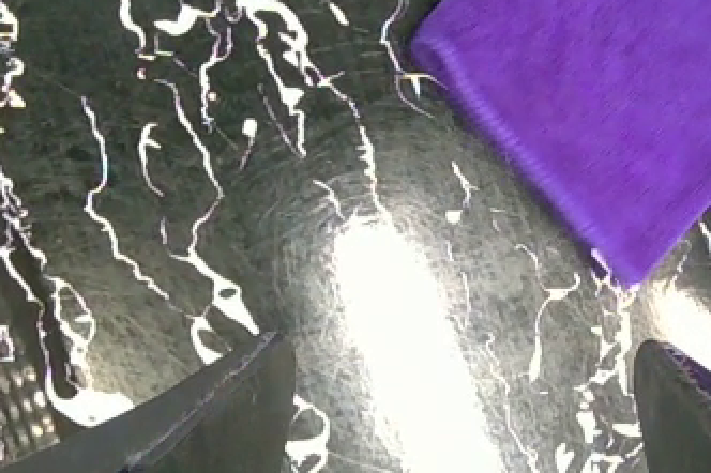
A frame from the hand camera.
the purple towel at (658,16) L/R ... right
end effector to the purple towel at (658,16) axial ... 9.1 in
